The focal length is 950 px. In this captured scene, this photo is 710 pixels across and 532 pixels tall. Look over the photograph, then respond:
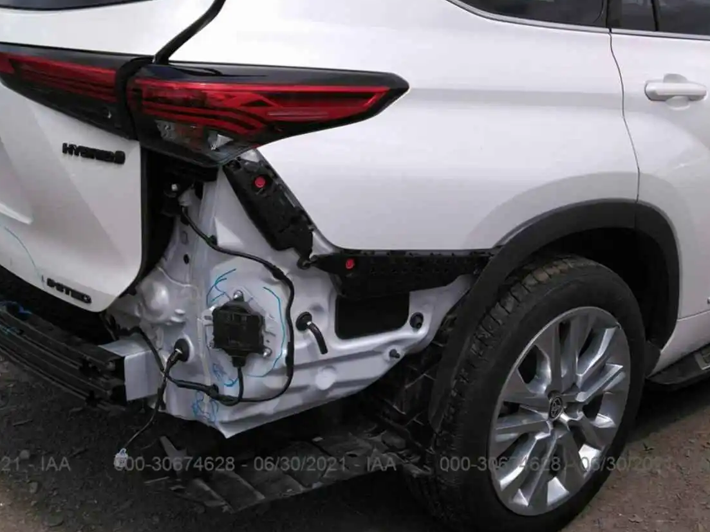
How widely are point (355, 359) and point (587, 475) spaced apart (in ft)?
3.34

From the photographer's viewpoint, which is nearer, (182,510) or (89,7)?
(89,7)

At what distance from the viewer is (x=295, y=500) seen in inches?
126

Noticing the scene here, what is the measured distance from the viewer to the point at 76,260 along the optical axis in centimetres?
249

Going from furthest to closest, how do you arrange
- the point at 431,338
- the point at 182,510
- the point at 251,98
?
the point at 182,510
the point at 431,338
the point at 251,98

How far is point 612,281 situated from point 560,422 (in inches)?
17.8

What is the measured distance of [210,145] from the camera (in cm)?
212

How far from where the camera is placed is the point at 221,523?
307 centimetres

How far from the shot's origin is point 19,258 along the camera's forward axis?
8.83 ft

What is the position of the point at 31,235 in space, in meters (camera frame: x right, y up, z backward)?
(-0.87, 0.08, -2.63)

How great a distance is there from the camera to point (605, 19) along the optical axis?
109 inches

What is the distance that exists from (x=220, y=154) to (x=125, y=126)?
0.24 m

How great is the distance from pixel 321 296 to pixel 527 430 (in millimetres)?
848

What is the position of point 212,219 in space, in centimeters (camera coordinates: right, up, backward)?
(-32, 11, -219)

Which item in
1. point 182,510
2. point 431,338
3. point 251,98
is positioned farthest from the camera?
point 182,510

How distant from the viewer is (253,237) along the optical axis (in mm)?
2195

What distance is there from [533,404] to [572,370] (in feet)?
0.58

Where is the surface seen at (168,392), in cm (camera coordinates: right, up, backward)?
(-46, -31, -240)

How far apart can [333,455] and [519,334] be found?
0.59 metres

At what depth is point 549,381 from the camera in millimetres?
2751

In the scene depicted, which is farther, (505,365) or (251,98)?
(505,365)

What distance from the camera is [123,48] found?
86.5 inches

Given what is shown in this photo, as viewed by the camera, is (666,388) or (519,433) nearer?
(519,433)
